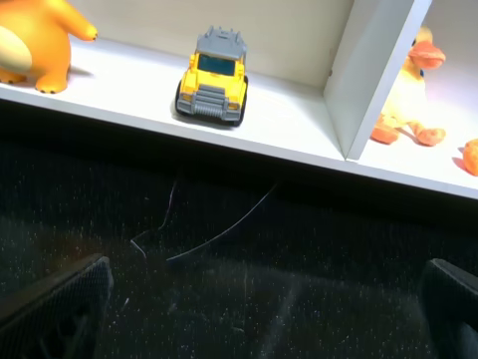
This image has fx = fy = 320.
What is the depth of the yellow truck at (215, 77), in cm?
29.5
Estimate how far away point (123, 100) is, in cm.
30.8
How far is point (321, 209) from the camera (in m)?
0.380
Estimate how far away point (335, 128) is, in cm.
34.8
